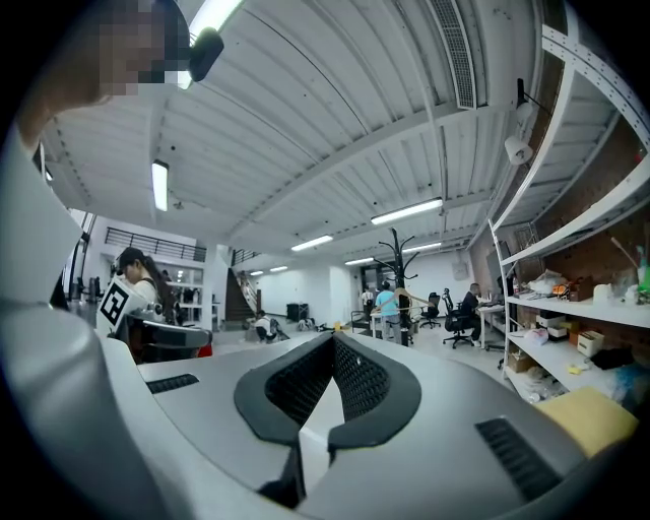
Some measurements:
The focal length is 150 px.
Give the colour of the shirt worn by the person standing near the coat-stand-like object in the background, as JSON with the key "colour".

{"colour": "light blue"}

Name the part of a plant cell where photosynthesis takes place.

The chloroplast

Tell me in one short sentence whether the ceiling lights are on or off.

The ceiling lights are on.

Quick one: the point at (439, 243) or the point at (220, 350), which is farther out from the camera?

the point at (439, 243)

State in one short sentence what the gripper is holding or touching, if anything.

The gripper does not appear to be holding anything.

Would you say the point at (316, 120) lies more than 9 ft from where the camera is? Return a boolean.

false

What's the camera-distance offset of the point at (432, 293) beyond the rack seen at (399, 263)? A rough figure will do.

11 ft

